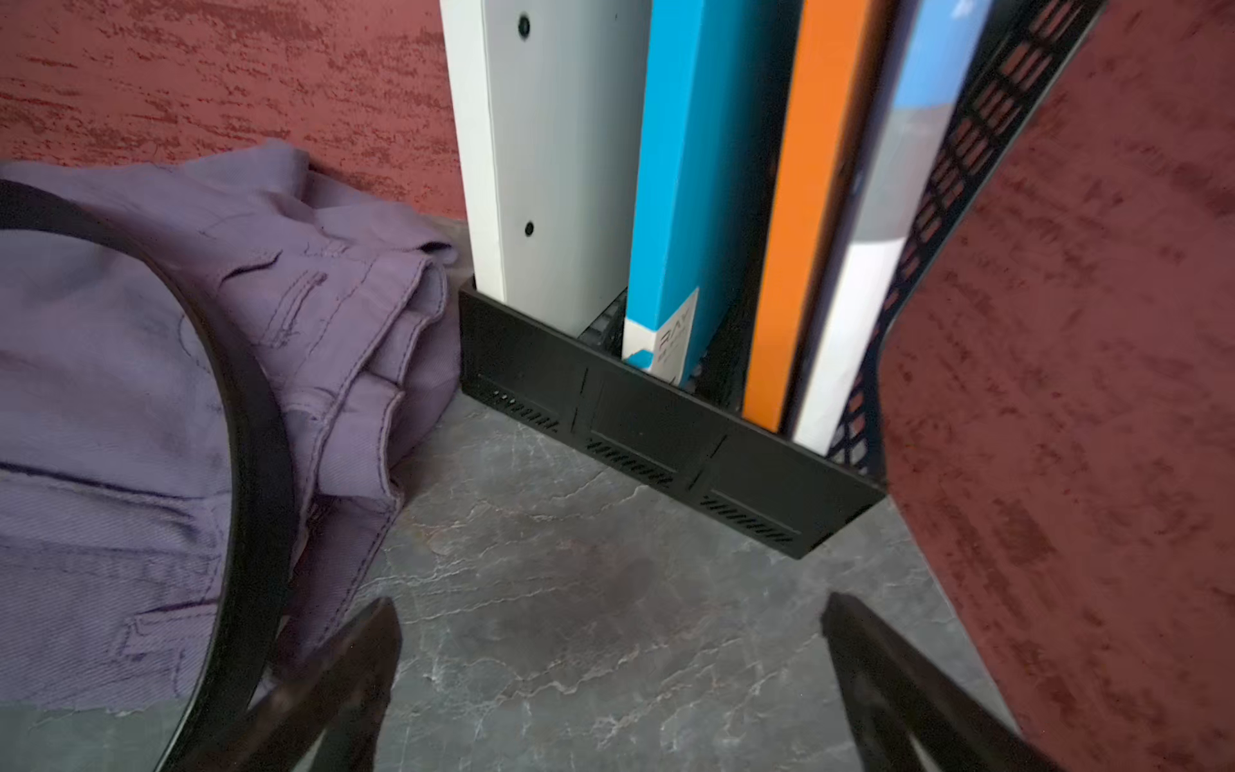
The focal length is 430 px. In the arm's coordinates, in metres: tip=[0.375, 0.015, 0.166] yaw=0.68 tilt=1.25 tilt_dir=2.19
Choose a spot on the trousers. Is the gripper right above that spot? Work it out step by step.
Trousers: at (101, 401)
Going straight down, the gripper lands at: (550, 738)
Error right in the image: about -0.213 m
Error up in the image: about 0.093 m
Image right, in the arm's axes = (cos(yaw), sin(yaw)) = (cos(0.68), sin(0.68)) = (0.778, 0.629)
Image up, in the arm's axes = (-sin(yaw), cos(yaw)) = (-0.629, 0.778)
Move = error right * image right + error up * image up = -0.213 * (0.778, 0.629) + 0.093 * (-0.629, 0.778) = (-0.224, -0.062) m
Goal = tip + move = (0.375, 0.015) + (-0.224, -0.062) = (0.151, -0.047) m
Length of the move = sqrt((-0.224)^2 + (-0.062)^2) = 0.232 m
Lined up (within 0.02 m)? 0.232 >= 0.02, so no
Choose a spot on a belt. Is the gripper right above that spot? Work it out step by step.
Belt: at (260, 433)
Going straight down, the gripper lands at: (550, 738)
Error right in the image: about -0.141 m
Error up in the image: about 0.085 m
Image right, in the arm's axes = (cos(yaw), sin(yaw)) = (cos(0.68), sin(0.68)) = (0.778, 0.629)
Image up, in the arm's axes = (-sin(yaw), cos(yaw)) = (-0.629, 0.778)
Move = error right * image right + error up * image up = -0.141 * (0.778, 0.629) + 0.085 * (-0.629, 0.778) = (-0.163, -0.023) m
Goal = tip + move = (0.375, 0.015) + (-0.163, -0.023) = (0.212, -0.008) m
Length of the move = sqrt((-0.163)^2 + (-0.023)^2) = 0.165 m
Lined up (within 0.02 m)? 0.165 >= 0.02, so no
